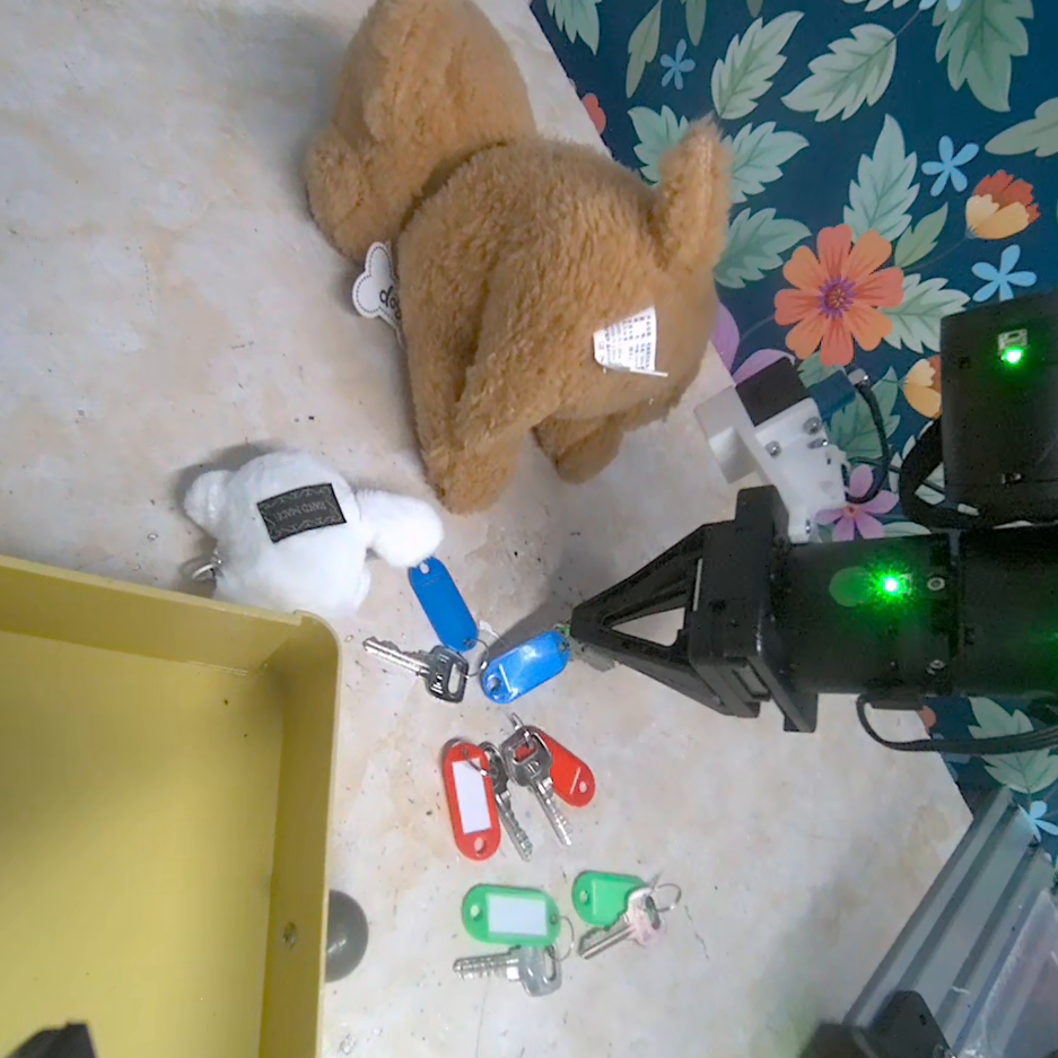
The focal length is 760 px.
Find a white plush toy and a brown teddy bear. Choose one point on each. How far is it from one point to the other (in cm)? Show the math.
White plush toy: pixel (291, 526), depth ≈ 30.0 cm
Brown teddy bear: pixel (540, 244), depth ≈ 30.7 cm
Gap in the image plane ≈ 14.8 cm
Depth gap = 30.7 − 30.0 = 0.7 cm
Total distance = √(gap in the image plane² + depth gap²) = √(14.8² + 0.7²) = 14.8 cm
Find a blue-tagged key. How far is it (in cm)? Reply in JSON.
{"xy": [435, 587], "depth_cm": 36.8}
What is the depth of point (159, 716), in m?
0.285
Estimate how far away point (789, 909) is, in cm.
42.3
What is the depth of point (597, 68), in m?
0.623
